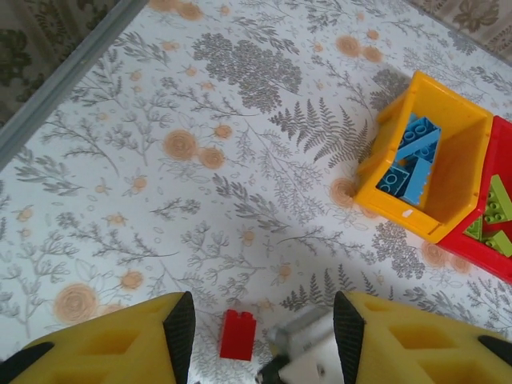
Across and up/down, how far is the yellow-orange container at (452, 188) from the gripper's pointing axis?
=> The gripper should go 24.3 cm right and 9.5 cm down.
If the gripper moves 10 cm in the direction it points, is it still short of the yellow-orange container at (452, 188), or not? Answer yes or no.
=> yes
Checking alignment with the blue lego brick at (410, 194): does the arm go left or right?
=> I'd say right.
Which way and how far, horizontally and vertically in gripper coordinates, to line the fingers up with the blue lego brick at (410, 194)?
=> The sideways and vertical offset from the gripper's axis to the blue lego brick at (410, 194) is 18.7 cm right and 10.0 cm down.
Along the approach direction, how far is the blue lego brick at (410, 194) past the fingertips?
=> 28.1 cm in the pointing direction.
